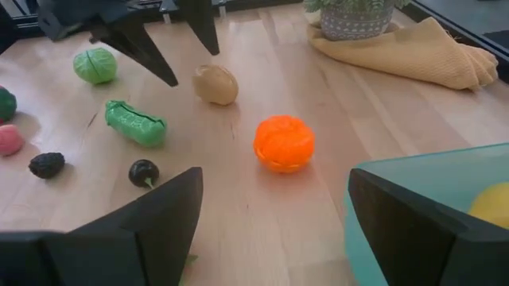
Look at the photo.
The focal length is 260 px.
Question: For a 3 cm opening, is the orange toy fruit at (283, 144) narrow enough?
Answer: No

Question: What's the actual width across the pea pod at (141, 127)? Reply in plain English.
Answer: My estimate is 2.8 cm.

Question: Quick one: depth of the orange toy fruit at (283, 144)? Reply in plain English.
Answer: Its depth is about 21.0 cm.

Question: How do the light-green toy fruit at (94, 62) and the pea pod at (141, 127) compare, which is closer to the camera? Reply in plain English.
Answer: Closer: the pea pod

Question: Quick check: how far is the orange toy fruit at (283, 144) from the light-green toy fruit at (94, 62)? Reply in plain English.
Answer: Roughly 28.3 cm.

